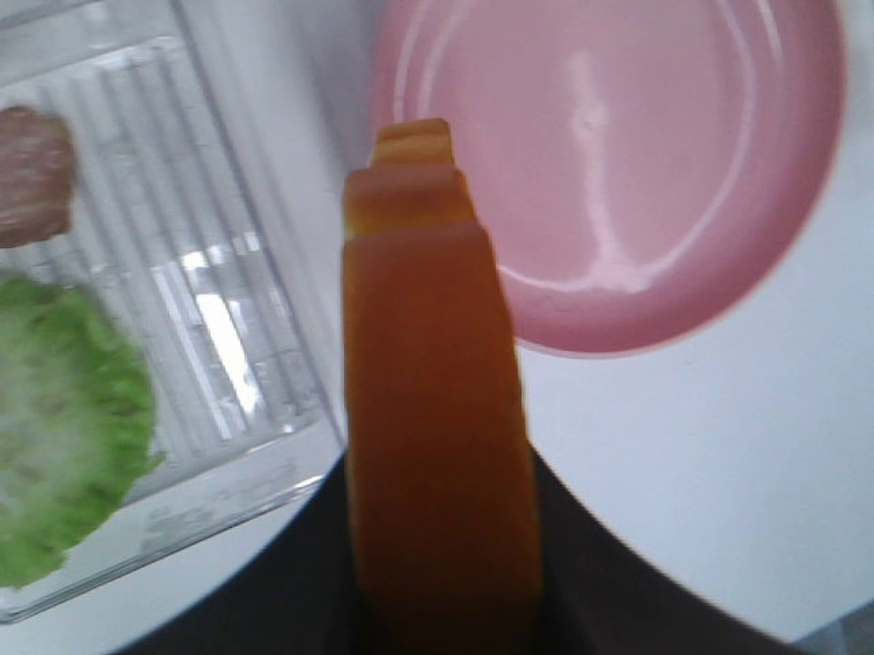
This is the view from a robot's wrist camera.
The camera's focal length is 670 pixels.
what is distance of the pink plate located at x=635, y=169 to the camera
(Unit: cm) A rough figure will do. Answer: 31 centimetres
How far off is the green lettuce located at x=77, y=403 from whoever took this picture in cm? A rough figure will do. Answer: 27 centimetres
